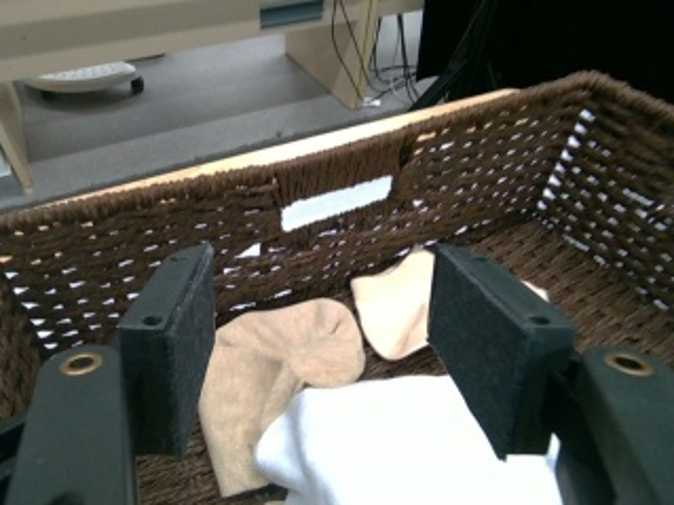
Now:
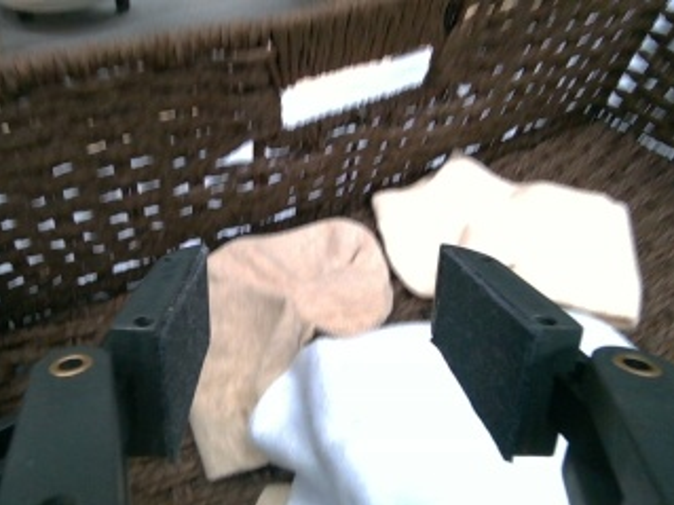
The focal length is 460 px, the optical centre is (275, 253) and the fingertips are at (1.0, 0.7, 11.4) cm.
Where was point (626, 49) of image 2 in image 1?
[544, 170]
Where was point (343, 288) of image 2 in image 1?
[326, 352]
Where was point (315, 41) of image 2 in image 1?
[306, 177]
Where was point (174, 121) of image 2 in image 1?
[205, 230]
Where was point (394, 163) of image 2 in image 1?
[367, 255]
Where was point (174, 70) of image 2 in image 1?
[209, 199]
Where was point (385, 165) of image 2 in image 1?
[361, 257]
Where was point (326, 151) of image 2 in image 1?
[314, 248]
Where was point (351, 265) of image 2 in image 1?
[333, 334]
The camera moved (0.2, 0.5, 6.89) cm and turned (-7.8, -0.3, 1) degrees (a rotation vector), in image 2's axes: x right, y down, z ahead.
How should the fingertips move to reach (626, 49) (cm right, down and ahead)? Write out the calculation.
In image 1: (544, 170)
Lens distortion: small
Without the rotation = (544, 170) rotated by (7.8, 0.3, -1) degrees = (555, 98)
Disparity in x = 555 - 626 = -71 px
Pixels from centre = 555 - 275 = 280 px
Depth = (focal length * move right - pixels from centre * move ahead) / disparity = (460 * 0.2 - 280 * 6.89) / (-71) = (92 - 1929.2) / (-71) = -1837.2 / (-71) = 25.9 cm
Right of the camera ~ 20.0 cm
Down from the camera ~ -11.6 cm
Offset = (right, down, depth) - fingertips = (20.0, -11.6, 25.9) - (1.0, 0.7, 11.4) = (19.0, -12.3, 14.5) cm
Is that point where the fingertips would close? no
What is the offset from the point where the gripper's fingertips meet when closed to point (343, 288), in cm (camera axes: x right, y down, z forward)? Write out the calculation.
In image 1: (326, 352)
Lens distortion: small
Without the rotation = (326, 352) rotated by (7.8, 0.3, -1) degrees = (329, 287)
Disparity in x = 329 - 343 = -14 px
Pixels from centre = 329 - 275 = 54 px
Depth = (focal length * move right - pixels from centre * move ahead) / disparity = (460 * 0.2 - 54 * 6.89) / (-14) = (92 - 372.06) / (-14) = -280.06 / (-14) = 20.0 cm
Right of the camera = (x - centre x) * depth / focal length = (343 - 275) * 20.0 / 460 = 3.0 cm
Down from the camera = (y - centre y) * depth / focal length = (288 - 253) * 20.0 / 460 = 1.5 cm
Offset = (right, down, depth) - fingertips = (3.0, 1.5, 20.0) - (1.0, 0.7, 11.4) = (2.0, 0.8, 8.6) cm
Is that point where the fingertips would close? no
